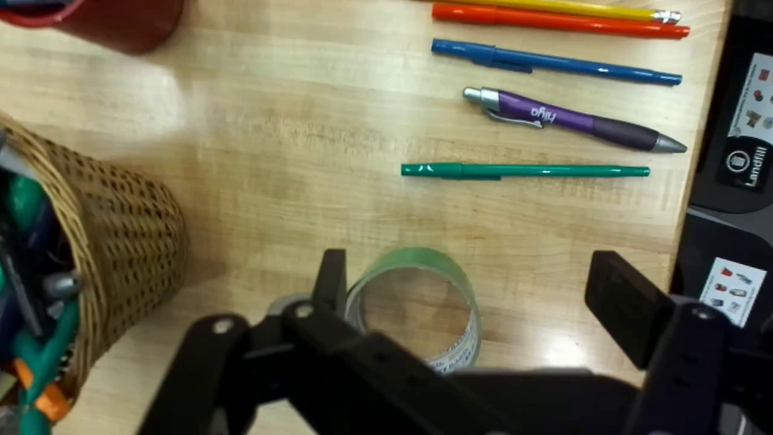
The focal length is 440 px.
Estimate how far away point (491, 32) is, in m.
0.28
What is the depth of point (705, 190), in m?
0.70
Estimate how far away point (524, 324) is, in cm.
30.0
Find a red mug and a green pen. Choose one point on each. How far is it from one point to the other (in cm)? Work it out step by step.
Red mug: pixel (130, 25), depth ≈ 26.8 cm
Green pen: pixel (525, 172), depth ≈ 28.3 cm
Offset across the image ≈ 25.9 cm
Depth offset = 28.3 − 26.8 = 1.5 cm
Distance = √(offset across the image² + depth offset²) = √(25.9² + 1.5²) = 25.9 cm
